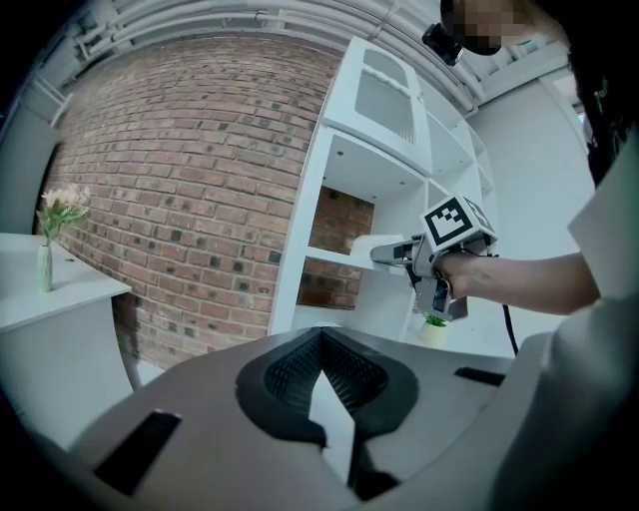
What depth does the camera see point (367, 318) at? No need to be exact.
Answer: 17 inches.
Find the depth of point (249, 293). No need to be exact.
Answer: 20 inches.
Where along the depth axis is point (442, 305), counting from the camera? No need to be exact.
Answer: 6 inches.
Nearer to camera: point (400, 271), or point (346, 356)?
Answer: Point (346, 356).
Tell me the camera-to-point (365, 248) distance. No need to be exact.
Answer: 12 inches.
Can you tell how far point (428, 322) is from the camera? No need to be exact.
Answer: 19 inches.
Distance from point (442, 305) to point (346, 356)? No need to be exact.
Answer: 7 inches.
